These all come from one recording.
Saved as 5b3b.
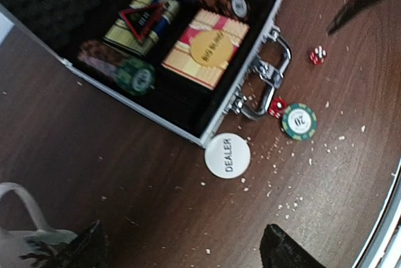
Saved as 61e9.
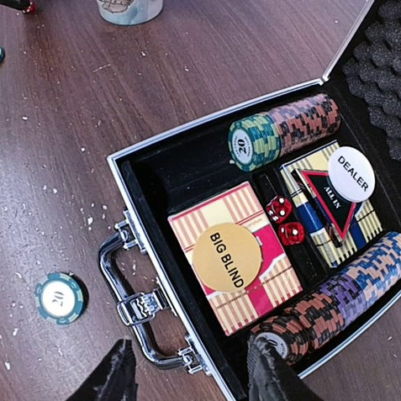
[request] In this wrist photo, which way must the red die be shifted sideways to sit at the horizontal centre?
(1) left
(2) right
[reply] (1)
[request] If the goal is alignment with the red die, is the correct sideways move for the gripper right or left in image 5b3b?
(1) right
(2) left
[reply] (1)
